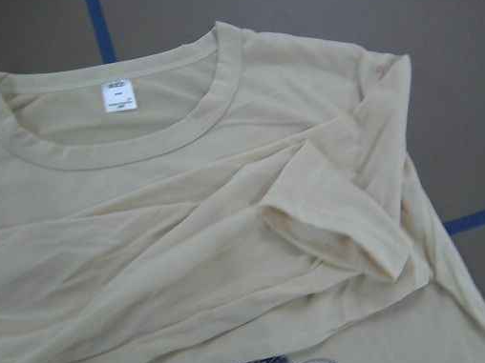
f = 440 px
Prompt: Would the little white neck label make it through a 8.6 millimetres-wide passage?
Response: no

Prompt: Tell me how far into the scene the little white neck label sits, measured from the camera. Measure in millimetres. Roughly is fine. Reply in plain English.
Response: About 318 millimetres from the camera.

